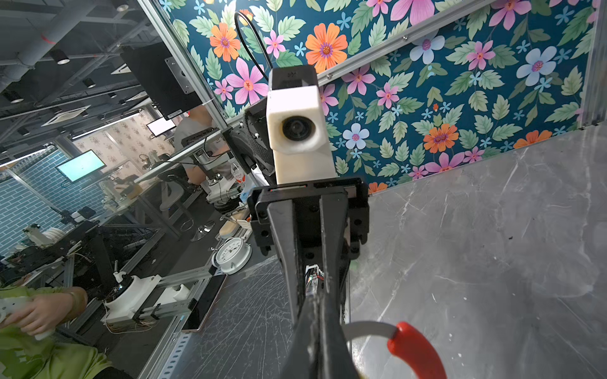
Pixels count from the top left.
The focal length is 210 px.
[request] Distance from camera to the point at (361, 15) minus distance to the point at (352, 252): what is it?
[A] 1.37 metres
[B] 0.36 metres
[C] 2.69 metres
[D] 0.70 metres
[reply] [B] 0.36 metres
[request] Tell me which of the point at (433, 117) and the point at (214, 354) is more distant from the lens.
[A] the point at (214, 354)
[B] the point at (433, 117)
[reply] [B] the point at (433, 117)
[request] how far past the point at (466, 259) is the point at (365, 45), depth-wise
[A] 0.03 metres
[B] 0.05 metres
[C] 0.14 metres
[D] 0.08 metres
[reply] [C] 0.14 metres
[request] Tell me the distance from the camera to the point at (334, 58).
[A] 0.33 metres
[B] 0.61 metres
[reply] [B] 0.61 metres
